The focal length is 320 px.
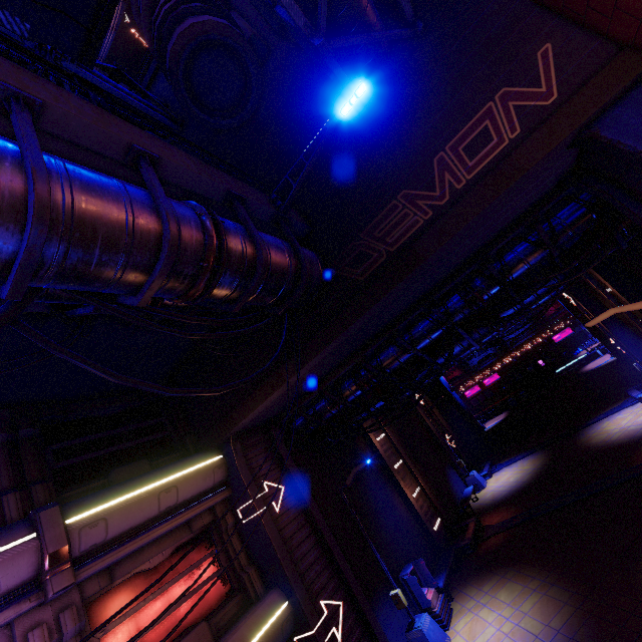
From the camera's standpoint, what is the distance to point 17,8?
298 inches

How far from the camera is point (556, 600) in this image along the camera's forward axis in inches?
380

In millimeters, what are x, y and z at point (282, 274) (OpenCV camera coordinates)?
(-873, -1054, 7254)

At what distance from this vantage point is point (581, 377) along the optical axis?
1259 inches

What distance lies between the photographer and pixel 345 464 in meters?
15.3

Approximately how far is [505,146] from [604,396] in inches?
987

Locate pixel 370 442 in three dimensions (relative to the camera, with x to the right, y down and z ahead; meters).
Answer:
(2.72, 6.67, 17.58)

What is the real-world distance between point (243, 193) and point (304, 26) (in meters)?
3.49

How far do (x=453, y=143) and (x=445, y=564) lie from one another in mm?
16014

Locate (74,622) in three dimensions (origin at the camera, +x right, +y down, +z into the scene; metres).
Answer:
(-5.27, 6.46, 6.88)

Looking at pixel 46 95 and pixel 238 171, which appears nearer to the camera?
pixel 46 95

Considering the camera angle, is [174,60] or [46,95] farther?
[174,60]

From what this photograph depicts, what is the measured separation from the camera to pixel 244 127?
37.4 feet

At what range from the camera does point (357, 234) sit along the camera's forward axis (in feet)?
27.5

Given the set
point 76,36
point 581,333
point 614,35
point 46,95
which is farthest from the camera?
point 581,333

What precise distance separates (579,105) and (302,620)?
1404cm

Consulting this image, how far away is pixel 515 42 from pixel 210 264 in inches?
301

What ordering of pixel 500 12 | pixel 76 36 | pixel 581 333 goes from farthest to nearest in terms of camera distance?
1. pixel 581 333
2. pixel 76 36
3. pixel 500 12

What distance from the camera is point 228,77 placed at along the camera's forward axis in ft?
31.1

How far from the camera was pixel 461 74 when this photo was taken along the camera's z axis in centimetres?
716

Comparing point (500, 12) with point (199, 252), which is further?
point (500, 12)

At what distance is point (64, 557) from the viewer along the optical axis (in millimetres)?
6941

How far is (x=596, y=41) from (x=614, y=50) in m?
0.38
